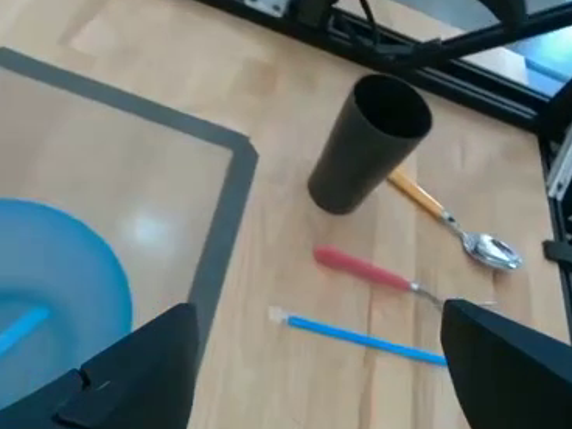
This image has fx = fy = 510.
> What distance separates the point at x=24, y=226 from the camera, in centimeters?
35.1 centimeters
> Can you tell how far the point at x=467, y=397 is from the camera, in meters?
0.096 meters
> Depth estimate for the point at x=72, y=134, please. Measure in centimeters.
47.0 centimeters
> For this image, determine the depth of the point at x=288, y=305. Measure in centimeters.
44.8 centimeters
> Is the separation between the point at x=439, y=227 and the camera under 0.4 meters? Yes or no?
no
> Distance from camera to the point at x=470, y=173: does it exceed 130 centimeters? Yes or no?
no
